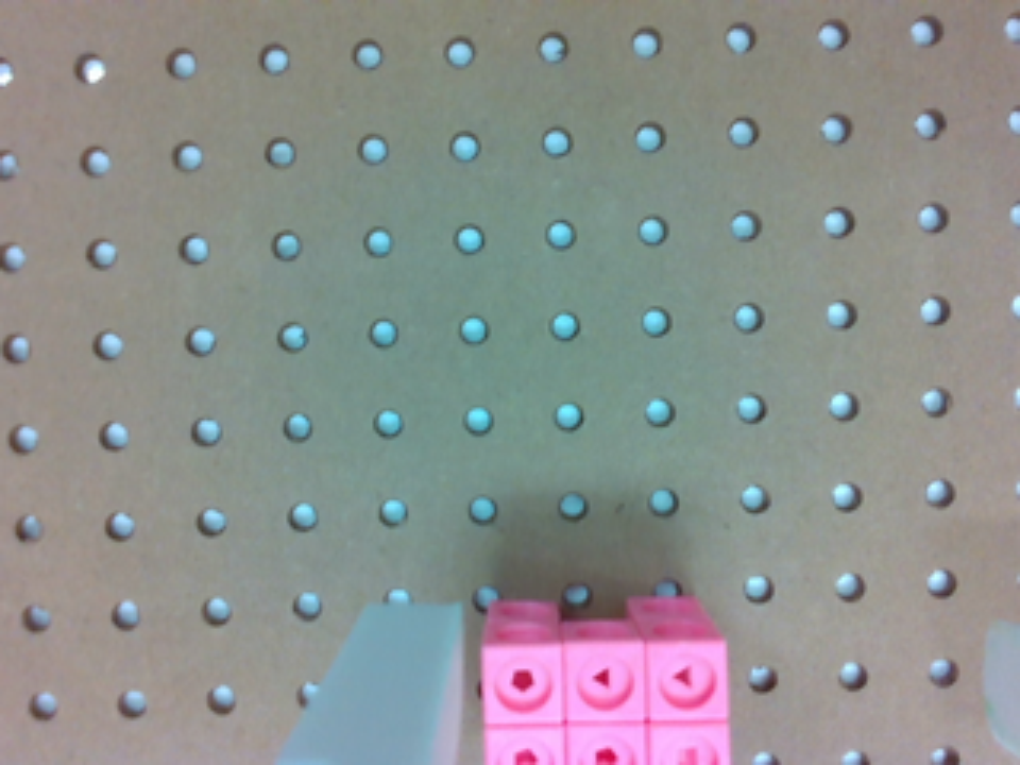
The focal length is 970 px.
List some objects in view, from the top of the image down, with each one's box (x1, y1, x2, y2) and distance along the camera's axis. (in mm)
1. pink plastic block: [628, 596, 730, 724], 234 mm
2. pink plastic block: [481, 602, 564, 727], 235 mm
3. pink plastic block: [561, 618, 647, 724], 233 mm

